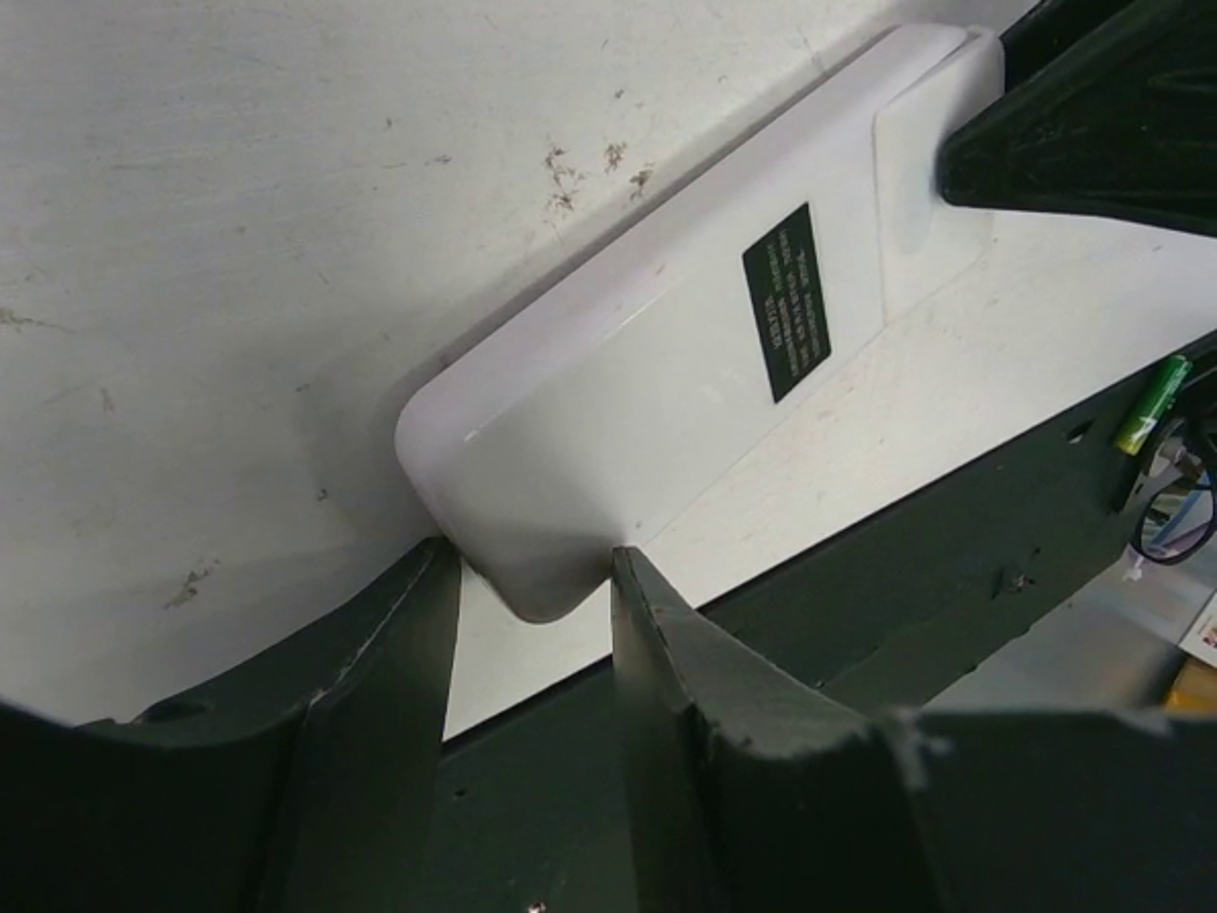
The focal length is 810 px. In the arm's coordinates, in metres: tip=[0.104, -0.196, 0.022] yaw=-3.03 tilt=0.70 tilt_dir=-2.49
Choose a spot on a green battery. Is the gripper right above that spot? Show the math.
Green battery: at (1150, 407)
Where the gripper would land: (532, 559)
Error right in the image ≈ 0.310 m
Error up in the image ≈ -0.061 m, ignoring height (the point only appears above the landing spot because of the viewpoint)
Image right, in the arm's axes = (cos(yaw), sin(yaw)) = (cos(-3.03), sin(-3.03)) = (-0.994, -0.111)
Image up, in the arm's axes = (-sin(yaw), cos(yaw)) = (0.111, -0.994)
Move = error right × image right + error up × image up = 0.310 × (-0.994, -0.111) + (-0.061) × (0.111, -0.994) = (-0.315, 0.026) m
Goal = tip + move = (0.104, -0.196) + (-0.315, 0.026) = (-0.211, -0.170) m
Distance to move = √((-0.315)² + 0.026²) = 0.316 m
Lined up (within 0.02 m)? 0.316 ≥ 0.02, so no
